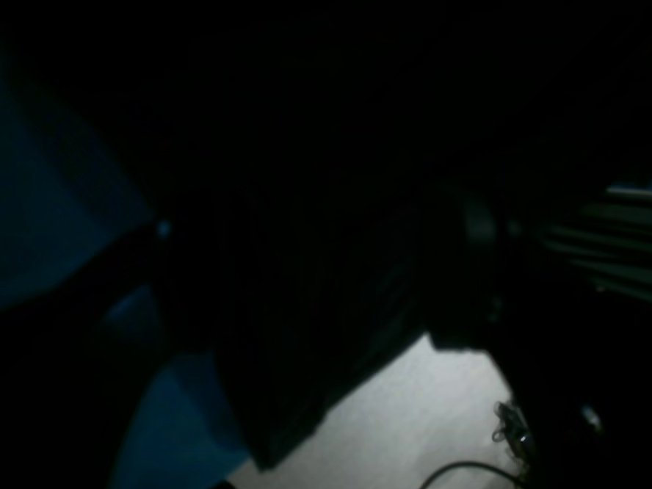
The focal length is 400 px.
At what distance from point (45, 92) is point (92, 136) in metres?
0.017

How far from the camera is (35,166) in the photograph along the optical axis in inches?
4.84

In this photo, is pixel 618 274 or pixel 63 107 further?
pixel 618 274

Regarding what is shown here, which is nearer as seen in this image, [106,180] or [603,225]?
[106,180]

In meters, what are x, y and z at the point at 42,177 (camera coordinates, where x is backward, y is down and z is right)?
(-0.124, -0.021, -0.087)

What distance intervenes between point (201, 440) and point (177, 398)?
2.2cm

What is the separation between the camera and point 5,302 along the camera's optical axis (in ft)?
0.420

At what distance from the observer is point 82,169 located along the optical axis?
0.417 ft

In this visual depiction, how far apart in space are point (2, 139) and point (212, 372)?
10.1cm

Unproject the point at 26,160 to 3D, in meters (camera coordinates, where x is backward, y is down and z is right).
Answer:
(-0.122, -0.025, -0.090)

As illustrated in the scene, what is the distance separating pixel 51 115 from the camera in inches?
4.78

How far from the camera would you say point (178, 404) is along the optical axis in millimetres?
152

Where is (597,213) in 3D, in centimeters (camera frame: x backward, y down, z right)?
(-30.4, -2.4, 21.2)

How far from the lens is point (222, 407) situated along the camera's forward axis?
6.24 inches

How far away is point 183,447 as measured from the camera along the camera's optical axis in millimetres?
156

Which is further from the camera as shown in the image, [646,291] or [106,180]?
[646,291]

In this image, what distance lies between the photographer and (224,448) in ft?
0.533

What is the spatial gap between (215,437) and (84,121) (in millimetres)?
124

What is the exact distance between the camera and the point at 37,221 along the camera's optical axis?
0.126 metres

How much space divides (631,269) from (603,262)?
0.019m

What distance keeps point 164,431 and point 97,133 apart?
0.356 ft
